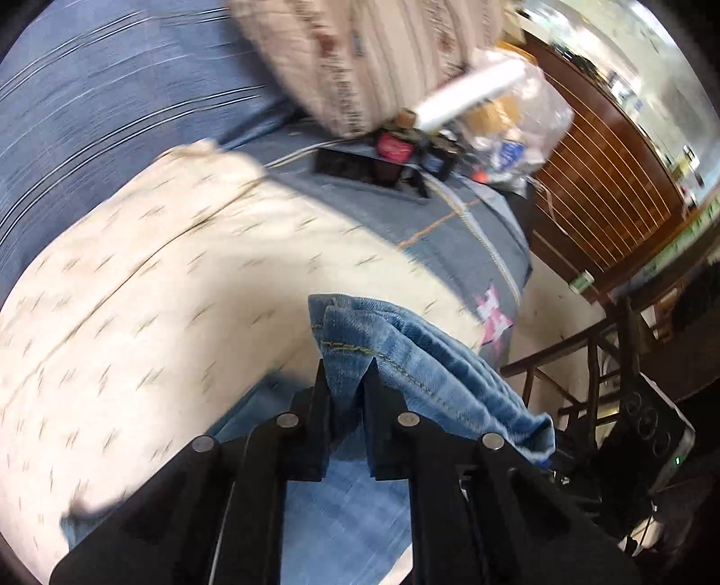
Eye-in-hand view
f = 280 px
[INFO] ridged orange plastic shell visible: nope
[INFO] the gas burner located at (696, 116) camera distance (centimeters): no gas burner in view
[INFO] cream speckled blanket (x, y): (149, 288)
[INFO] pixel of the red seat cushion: no red seat cushion in view
